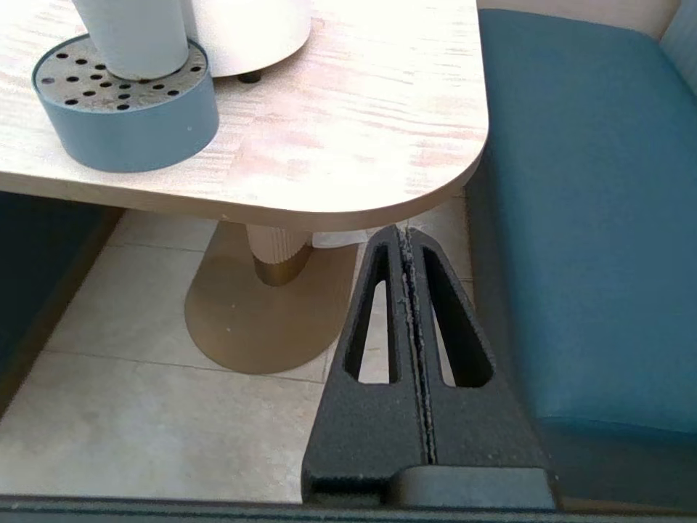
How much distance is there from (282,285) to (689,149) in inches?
35.54

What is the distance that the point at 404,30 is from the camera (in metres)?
0.488

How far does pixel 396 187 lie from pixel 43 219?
34.98 inches

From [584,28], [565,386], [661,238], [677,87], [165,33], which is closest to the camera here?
[165,33]

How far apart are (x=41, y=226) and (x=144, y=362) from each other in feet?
1.153

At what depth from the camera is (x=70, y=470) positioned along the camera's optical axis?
2.969ft

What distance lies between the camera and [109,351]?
106.1 cm

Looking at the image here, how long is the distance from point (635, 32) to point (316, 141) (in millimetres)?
1163

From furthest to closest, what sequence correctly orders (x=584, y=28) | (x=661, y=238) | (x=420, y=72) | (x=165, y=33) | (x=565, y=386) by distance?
(x=584, y=28)
(x=661, y=238)
(x=565, y=386)
(x=420, y=72)
(x=165, y=33)

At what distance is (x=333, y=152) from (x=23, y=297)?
85.7 centimetres

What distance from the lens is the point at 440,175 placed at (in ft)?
1.143

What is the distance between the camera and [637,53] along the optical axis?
3.494 feet

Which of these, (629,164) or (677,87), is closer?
(629,164)

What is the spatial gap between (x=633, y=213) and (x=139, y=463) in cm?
100.1

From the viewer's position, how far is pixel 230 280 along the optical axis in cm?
118.6

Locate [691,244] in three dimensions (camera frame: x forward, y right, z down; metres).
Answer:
(0.699, 0.527, -0.026)

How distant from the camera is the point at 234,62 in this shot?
399mm

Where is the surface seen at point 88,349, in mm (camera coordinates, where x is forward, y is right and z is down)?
(1063, -588, 200)

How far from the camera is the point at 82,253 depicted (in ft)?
3.649

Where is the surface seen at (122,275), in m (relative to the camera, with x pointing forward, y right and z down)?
(1.196, -0.576, 0.036)

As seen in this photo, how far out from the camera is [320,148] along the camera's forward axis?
36.5 cm

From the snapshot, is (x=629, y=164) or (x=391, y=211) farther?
(x=629, y=164)
